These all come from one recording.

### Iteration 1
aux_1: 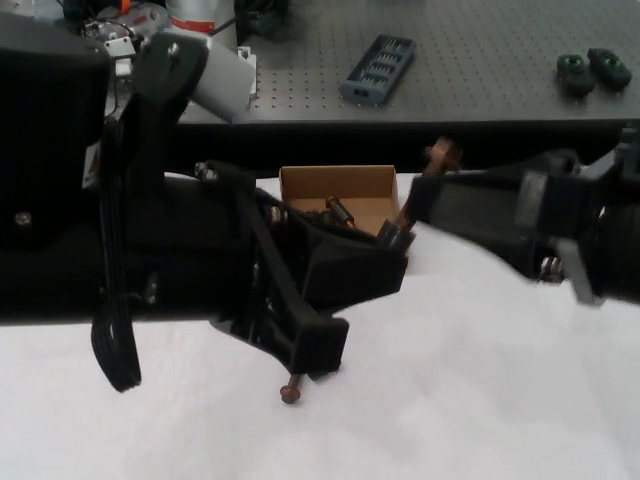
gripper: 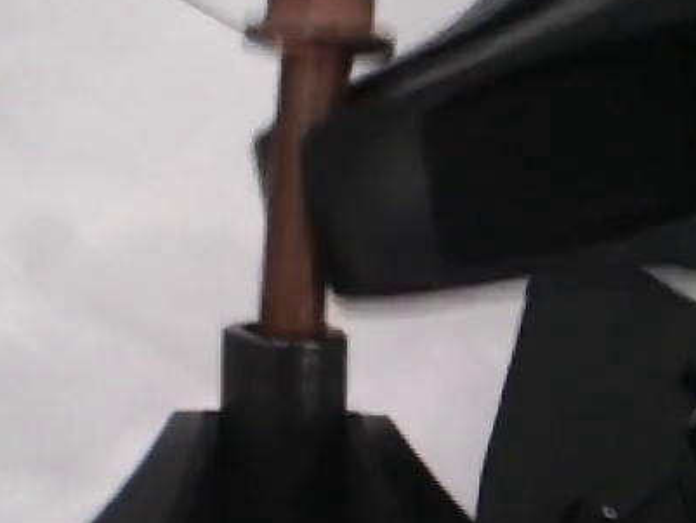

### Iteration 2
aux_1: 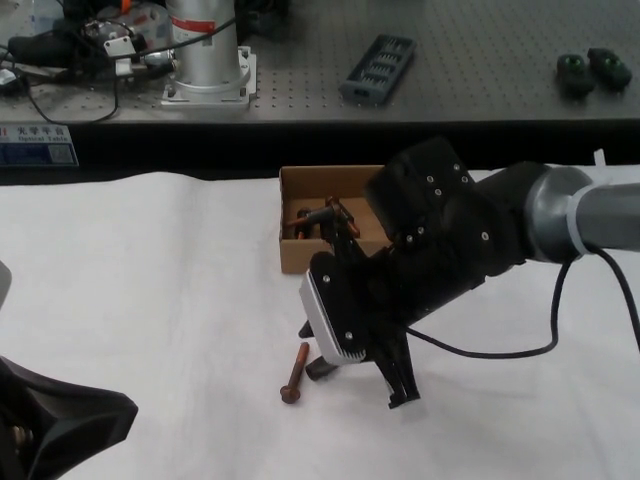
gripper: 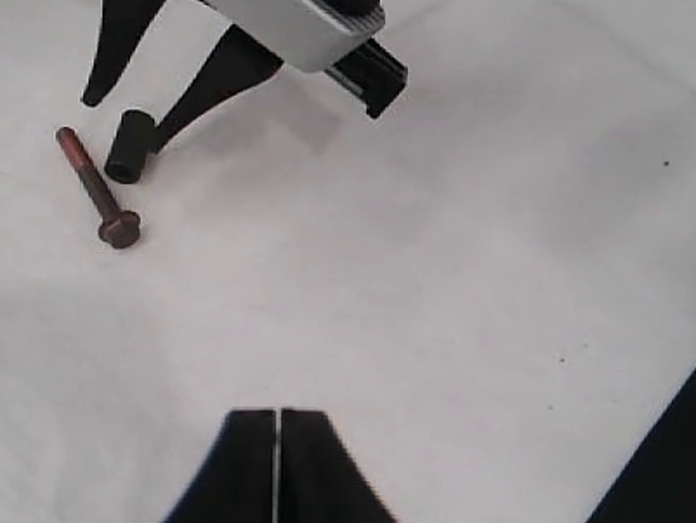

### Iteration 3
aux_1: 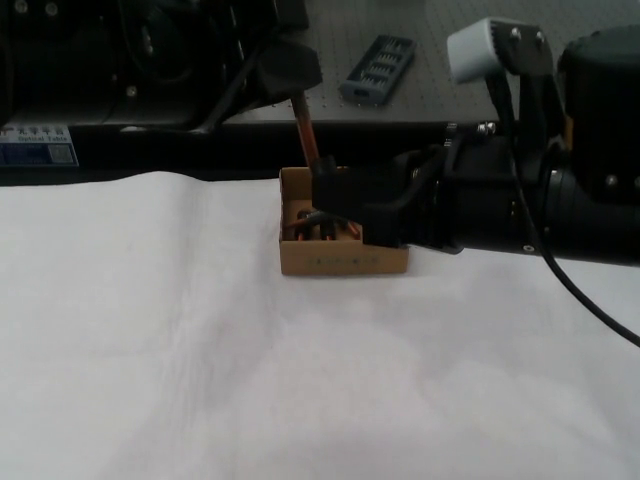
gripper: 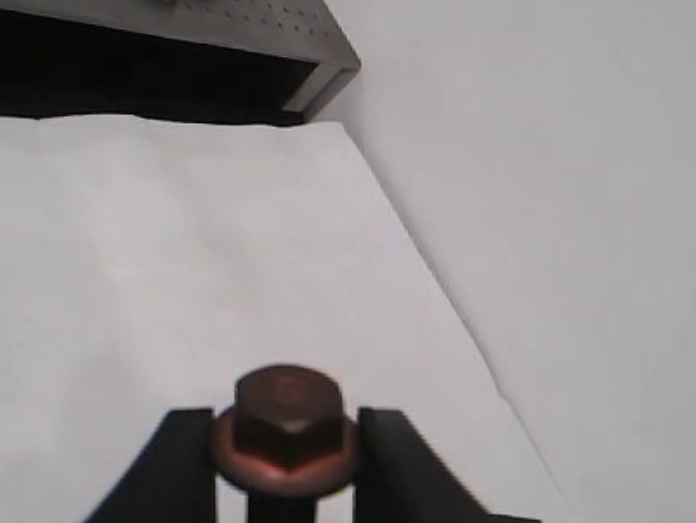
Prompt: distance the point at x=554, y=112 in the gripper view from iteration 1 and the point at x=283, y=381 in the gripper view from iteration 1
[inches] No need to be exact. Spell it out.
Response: two inches

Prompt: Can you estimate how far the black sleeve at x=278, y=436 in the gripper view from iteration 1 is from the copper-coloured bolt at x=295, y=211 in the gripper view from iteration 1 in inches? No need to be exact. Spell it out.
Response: one inch

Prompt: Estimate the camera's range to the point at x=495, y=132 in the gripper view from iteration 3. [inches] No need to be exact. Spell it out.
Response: thirty-one inches

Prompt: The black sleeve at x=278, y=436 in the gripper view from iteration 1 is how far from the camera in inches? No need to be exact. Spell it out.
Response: four inches

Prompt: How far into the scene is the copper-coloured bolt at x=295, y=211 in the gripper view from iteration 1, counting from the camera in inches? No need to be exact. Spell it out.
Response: four inches

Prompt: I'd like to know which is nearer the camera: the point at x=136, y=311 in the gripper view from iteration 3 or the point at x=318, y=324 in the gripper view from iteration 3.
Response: the point at x=136, y=311 in the gripper view from iteration 3

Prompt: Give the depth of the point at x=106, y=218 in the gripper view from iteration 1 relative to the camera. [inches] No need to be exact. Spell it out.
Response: twenty-one inches

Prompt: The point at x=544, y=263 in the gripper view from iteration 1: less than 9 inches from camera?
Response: yes

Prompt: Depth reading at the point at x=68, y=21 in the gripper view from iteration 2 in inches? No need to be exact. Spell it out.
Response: eighteen inches

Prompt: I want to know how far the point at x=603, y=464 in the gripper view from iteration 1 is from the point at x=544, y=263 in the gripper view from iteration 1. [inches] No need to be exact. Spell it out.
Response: nineteen inches

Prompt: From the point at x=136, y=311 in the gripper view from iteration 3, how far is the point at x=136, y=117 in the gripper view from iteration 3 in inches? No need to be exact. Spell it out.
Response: seven inches

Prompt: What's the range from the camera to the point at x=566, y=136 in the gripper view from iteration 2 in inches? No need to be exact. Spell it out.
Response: eighteen inches

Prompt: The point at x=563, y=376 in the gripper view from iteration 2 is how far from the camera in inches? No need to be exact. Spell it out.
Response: sixteen inches

